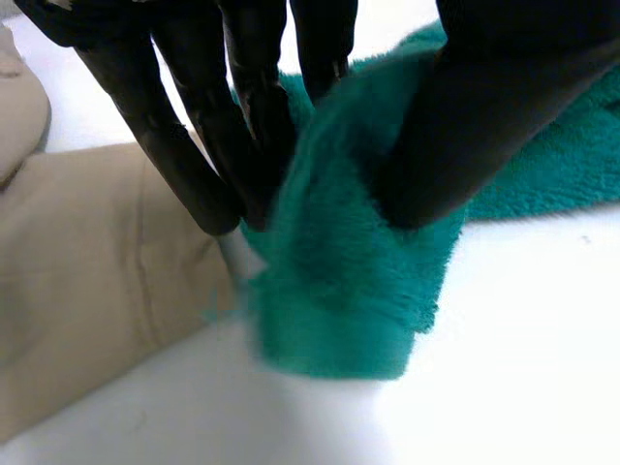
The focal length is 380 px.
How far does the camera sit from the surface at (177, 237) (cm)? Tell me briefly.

Roughly 16.3 cm.

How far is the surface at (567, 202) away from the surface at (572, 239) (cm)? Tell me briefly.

Just about 1.7 cm.

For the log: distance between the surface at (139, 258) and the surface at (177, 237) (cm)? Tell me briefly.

Around 1.7 cm, point to point.

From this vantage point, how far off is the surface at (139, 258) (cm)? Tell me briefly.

Somewhere near 15.8 cm.

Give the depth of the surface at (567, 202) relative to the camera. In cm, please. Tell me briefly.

Looks like 15.5 cm.

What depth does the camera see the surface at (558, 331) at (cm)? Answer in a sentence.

It's roughly 13.0 cm from the lens.

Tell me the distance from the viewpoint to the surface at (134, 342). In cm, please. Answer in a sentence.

Its depth is about 13.8 cm.

